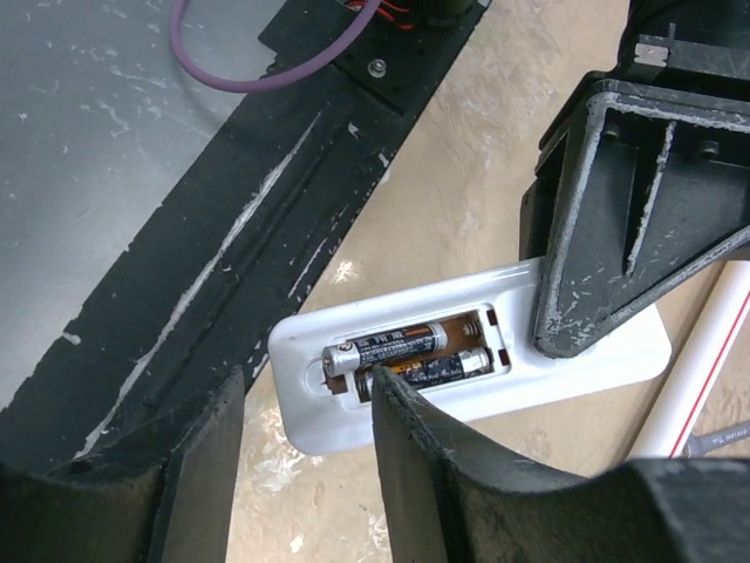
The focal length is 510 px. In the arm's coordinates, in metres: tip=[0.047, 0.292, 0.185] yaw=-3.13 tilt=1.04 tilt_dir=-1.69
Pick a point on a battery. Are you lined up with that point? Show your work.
Battery: at (413, 340)
Going straight down, the gripper lands at: (292, 381)
Gap right in the picture: about 0.037 m
Gap up in the picture: about 0.013 m
Picture right, in the arm's axes = (cos(yaw), sin(yaw)) = (cos(-3.13), sin(-3.13)) = (-1.000, -0.012)
Picture up, in the arm's axes = (-sin(yaw), cos(yaw)) = (0.012, -1.000)
Move = gap right * picture right + gap up * picture up = 0.037 * (-1.000, -0.012) + 0.013 * (0.012, -1.000) = (-0.037, -0.013) m
New position = tip + move = (0.047, 0.292) + (-0.037, -0.013) = (0.010, 0.279) m
Distance to move = sqrt((-0.037)^2 + (-0.013)^2) = 0.039 m
Lined up (within 0.02 m)? 0.039 >= 0.02, so no
